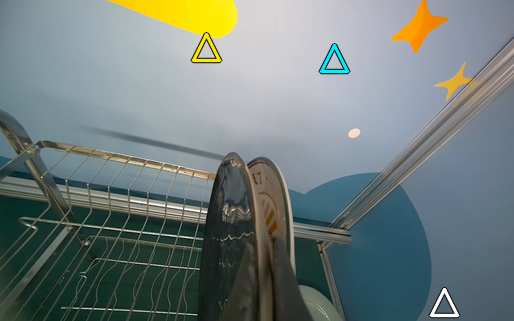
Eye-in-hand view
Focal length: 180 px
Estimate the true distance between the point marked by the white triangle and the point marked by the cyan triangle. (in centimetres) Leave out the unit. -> 48.2
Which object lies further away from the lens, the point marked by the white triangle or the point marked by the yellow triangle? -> point marked by the white triangle
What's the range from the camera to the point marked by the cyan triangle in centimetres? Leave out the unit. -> 31.5
